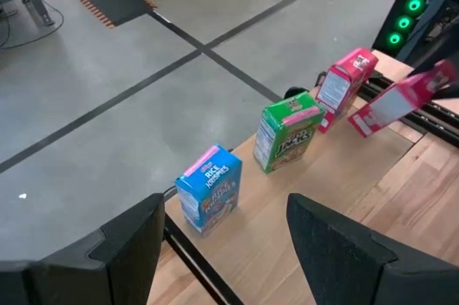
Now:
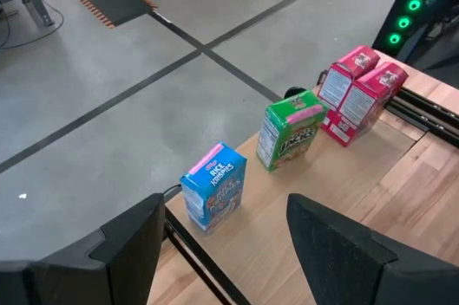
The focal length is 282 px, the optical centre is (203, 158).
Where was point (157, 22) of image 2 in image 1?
[157, 22]
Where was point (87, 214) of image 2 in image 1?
[86, 214]
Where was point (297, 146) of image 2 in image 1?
[294, 148]
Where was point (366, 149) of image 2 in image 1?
[364, 150]
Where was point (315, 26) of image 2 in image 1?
[315, 26]
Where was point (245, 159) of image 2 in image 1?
[240, 161]
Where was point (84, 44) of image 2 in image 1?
[84, 44]
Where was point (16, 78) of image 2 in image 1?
[16, 78]
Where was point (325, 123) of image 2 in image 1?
[324, 125]
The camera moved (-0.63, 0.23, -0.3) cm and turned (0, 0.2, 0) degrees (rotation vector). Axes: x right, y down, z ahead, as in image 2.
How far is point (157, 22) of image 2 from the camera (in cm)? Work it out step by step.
Match in image 1: (157, 22)
Lens distortion: small
Corrected for the turn = (157, 22) rotated by (0, -0.2, 0) degrees = (156, 22)
Shift in x = 156 − 157 = -1 px, too small to triangulate
Estimated depth ≈ 254.6 cm
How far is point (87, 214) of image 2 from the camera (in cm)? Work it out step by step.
Match in image 1: (86, 214)
Lens distortion: small
Corrected for the turn = (86, 214) rotated by (0, -0.2, 0) degrees = (85, 214)
Shift in x = 85 − 87 = -2 px, too small to triangulate
Estimated depth ≈ 153.8 cm
